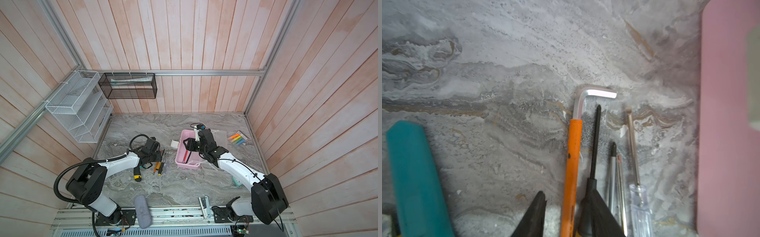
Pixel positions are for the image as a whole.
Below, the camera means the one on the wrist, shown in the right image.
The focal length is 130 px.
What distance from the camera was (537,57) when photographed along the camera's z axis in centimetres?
13.1

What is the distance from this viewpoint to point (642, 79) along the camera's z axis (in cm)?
14.3

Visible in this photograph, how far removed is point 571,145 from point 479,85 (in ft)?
0.33

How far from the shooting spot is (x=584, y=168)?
0.13 meters

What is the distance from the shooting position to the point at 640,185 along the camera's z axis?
0.12 metres

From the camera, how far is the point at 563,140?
5.01 inches

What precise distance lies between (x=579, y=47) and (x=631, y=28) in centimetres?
6.4

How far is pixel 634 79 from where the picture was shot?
0.14m

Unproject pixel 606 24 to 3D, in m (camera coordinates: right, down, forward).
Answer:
(0.042, -0.098, 0.143)

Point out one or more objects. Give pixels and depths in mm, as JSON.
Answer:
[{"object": "orange-sleeved hex key", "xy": [573, 160], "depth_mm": 117}]

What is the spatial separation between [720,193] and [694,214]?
33mm

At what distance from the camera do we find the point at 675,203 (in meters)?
0.14

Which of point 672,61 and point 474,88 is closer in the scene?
point 474,88

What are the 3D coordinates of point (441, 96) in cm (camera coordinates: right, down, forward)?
(-11.3, -2.2, 11.8)

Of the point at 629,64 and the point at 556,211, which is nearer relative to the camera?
the point at 556,211

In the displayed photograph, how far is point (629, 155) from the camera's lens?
134 millimetres

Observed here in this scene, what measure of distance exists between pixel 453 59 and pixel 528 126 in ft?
0.29
